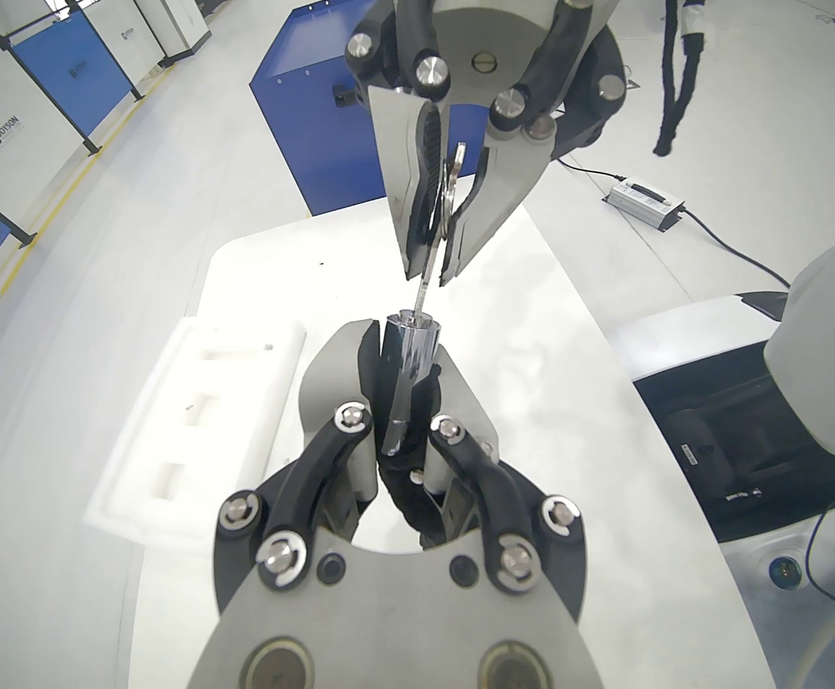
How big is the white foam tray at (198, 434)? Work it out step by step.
Real span ≈ 28.1 cm
Opposite edges: (151, 545), (248, 328)
Span in the image = √((248 - 151)² + (545 - 328)²) = 238 px
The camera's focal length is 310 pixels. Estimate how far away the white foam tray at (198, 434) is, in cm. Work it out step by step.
Depth = focal length · real span / span in the image = 310 · 28.1 / 238 = 36.6 cm
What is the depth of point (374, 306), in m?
0.477
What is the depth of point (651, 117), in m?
1.633
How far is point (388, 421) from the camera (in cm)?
10.6
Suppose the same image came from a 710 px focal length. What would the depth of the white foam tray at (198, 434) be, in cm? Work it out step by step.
Depth = focal length · real span / span in the image = 710 · 28.1 / 238 = 83.8 cm
